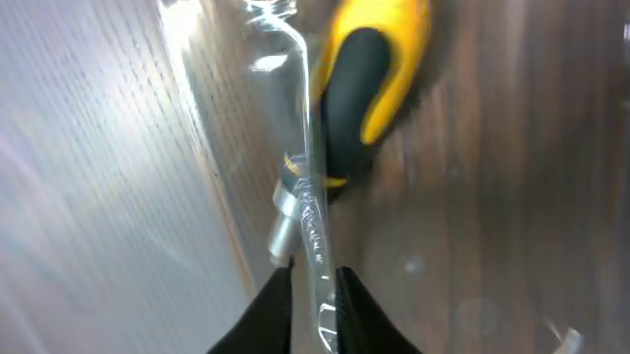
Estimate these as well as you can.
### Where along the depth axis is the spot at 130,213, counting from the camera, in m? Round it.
0.16

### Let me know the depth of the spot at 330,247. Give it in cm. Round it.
14

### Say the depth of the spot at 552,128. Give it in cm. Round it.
12

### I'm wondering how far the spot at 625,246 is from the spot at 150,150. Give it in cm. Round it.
21

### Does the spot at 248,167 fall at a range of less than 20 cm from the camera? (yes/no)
yes

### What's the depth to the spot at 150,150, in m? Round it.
0.14

